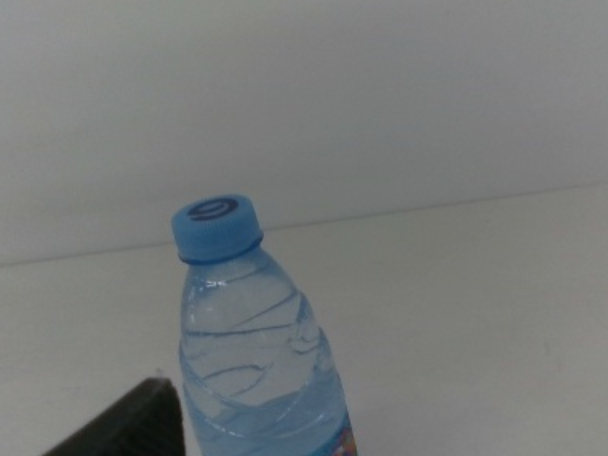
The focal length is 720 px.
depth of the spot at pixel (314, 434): 29.3 cm
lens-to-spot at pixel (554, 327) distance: 45.0 cm
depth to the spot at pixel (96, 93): 65.1 cm
